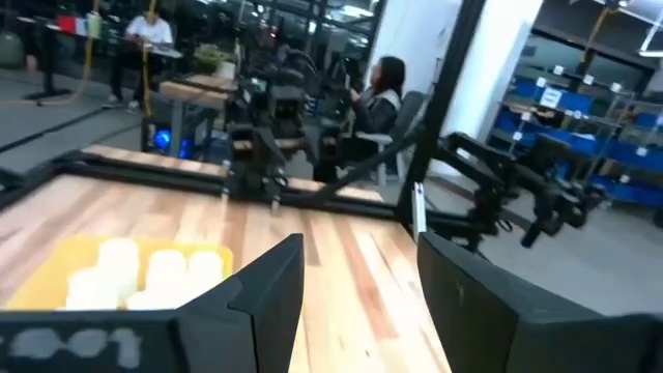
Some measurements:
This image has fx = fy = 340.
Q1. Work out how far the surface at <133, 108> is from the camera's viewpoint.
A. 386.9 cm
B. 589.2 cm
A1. A. 386.9 cm

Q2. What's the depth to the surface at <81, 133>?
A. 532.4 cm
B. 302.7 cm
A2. B. 302.7 cm

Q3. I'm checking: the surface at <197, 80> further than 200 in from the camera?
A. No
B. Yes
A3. A. No

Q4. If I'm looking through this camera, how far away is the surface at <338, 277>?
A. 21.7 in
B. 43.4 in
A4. A. 21.7 in

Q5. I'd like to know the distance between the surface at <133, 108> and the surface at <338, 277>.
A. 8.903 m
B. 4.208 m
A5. B. 4.208 m

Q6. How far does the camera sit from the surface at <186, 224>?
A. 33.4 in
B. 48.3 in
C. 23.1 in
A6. C. 23.1 in

